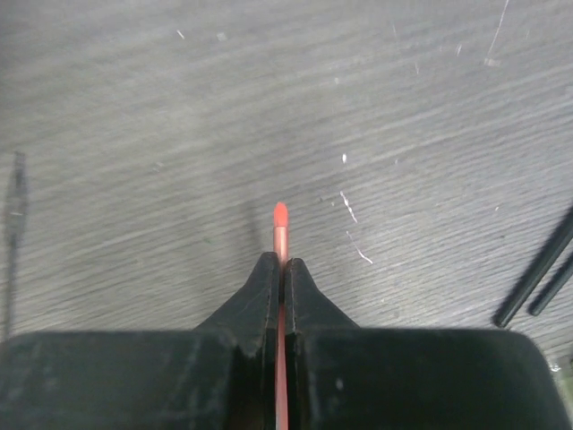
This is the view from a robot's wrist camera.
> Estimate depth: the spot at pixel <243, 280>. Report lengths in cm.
18.8cm
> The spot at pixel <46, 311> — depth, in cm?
18.5cm
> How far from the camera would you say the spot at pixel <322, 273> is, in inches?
7.4in
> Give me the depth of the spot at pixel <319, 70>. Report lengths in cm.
20.2cm
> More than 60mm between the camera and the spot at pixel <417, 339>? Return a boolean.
false
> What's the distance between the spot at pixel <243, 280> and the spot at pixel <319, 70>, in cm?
11.5cm
